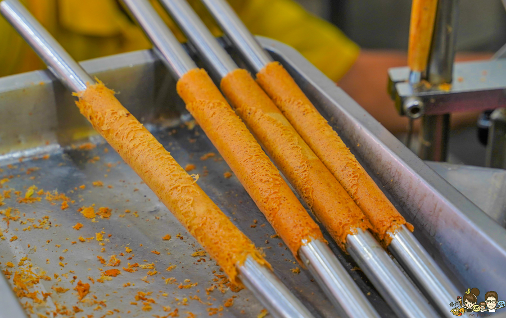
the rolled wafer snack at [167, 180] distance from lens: 368 mm
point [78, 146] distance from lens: 454 mm
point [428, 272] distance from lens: 337 mm
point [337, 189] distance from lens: 368 mm
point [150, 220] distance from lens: 395 mm
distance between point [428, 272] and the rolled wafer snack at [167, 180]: 146 mm
